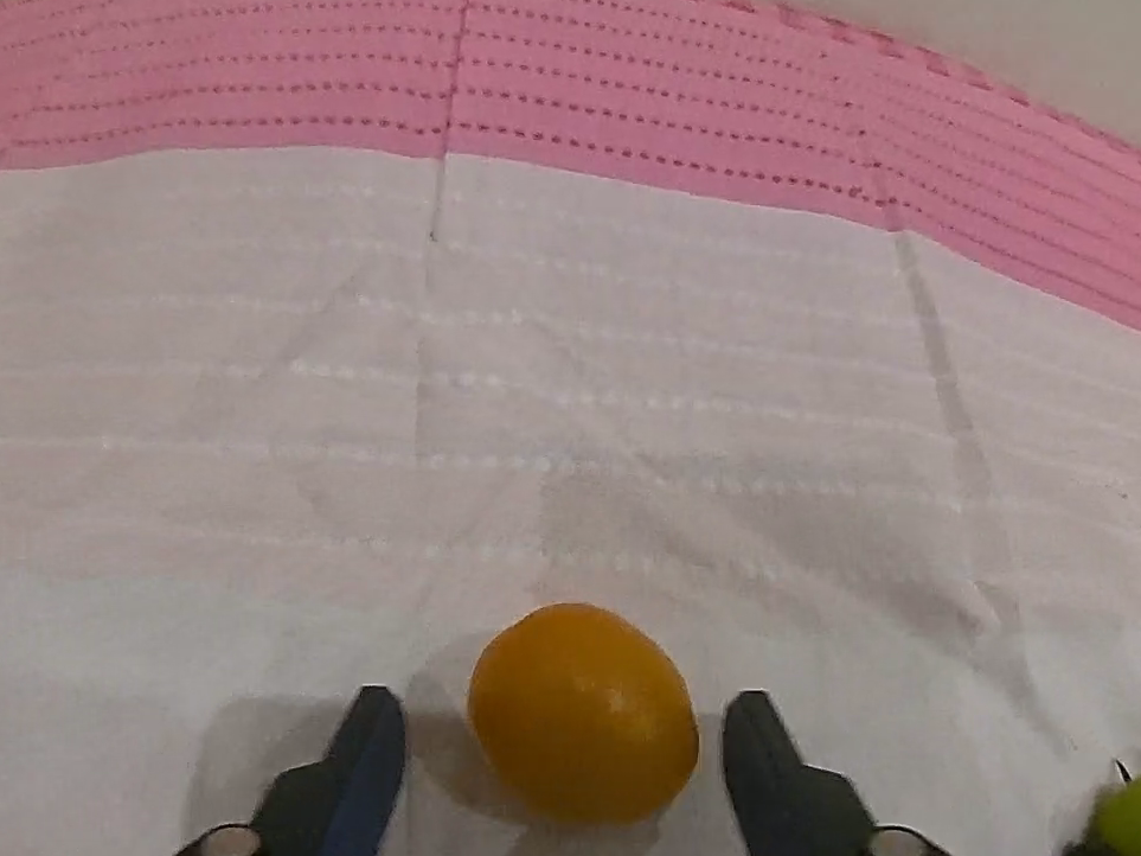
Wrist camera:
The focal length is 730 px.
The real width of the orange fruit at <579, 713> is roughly 3.2 cm.
